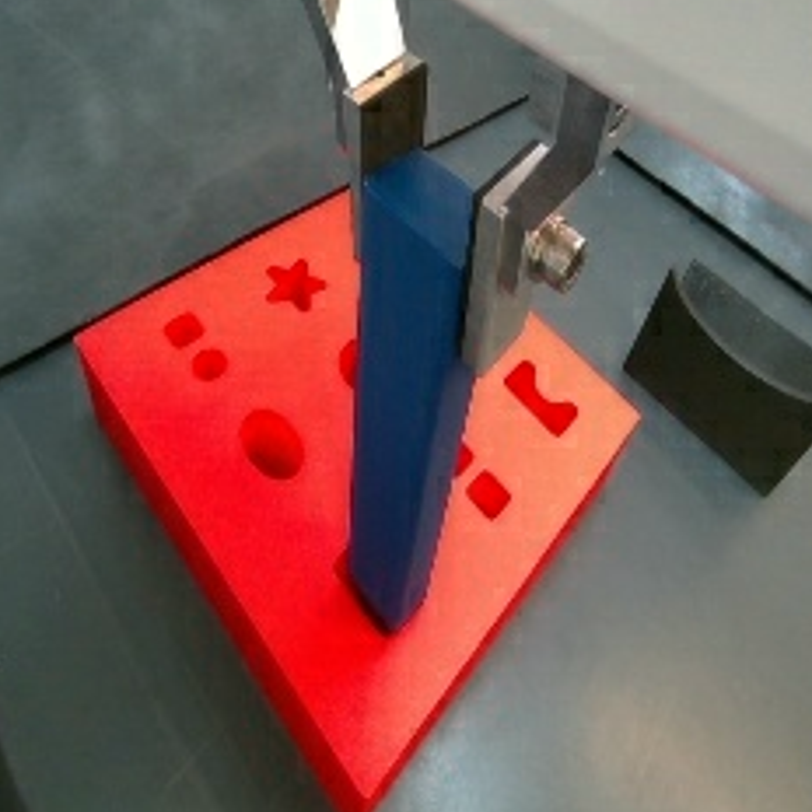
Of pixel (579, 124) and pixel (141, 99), pixel (579, 124) is higher.
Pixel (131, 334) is 5 centimetres above the work surface.
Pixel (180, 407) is 5 centimetres above the work surface.
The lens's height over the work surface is 27 centimetres.
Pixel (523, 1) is 25 centimetres above the work surface.
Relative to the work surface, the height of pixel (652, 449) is 0 centimetres.
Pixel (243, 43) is 9 centimetres above the work surface.
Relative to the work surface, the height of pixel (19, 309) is 2 centimetres.
